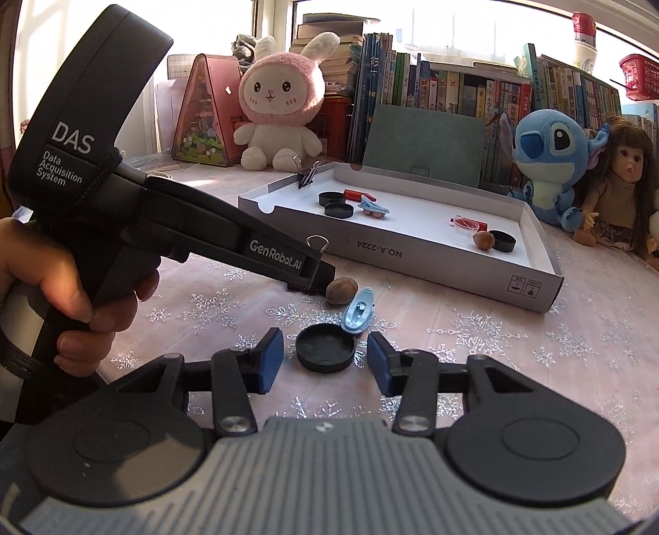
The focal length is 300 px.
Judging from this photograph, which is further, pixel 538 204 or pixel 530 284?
pixel 538 204

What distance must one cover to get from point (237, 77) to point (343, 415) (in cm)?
68.3

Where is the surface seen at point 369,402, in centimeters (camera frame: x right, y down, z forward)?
(2.2, 6.9, 13.9)

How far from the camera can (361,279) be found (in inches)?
9.30

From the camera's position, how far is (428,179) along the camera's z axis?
41.3cm

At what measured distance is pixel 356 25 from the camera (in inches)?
20.16

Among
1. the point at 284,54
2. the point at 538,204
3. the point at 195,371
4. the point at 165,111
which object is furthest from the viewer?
the point at 165,111

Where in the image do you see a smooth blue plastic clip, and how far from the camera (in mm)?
[359, 315], 182 mm

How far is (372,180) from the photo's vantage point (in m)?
0.451

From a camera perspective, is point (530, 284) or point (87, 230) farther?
point (530, 284)

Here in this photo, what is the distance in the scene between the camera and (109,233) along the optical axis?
0.294 feet

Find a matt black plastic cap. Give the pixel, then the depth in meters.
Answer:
(325,348), 0.167 meters

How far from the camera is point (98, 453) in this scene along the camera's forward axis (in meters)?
0.038

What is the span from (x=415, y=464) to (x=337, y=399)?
102 millimetres

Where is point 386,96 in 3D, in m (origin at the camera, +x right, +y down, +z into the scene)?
(0.122, -0.333, 0.545)

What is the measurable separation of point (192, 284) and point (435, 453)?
21.3cm

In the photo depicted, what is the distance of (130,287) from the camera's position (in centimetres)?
11.9

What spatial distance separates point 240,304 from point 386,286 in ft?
0.352

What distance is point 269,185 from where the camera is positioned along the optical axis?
1.095 ft
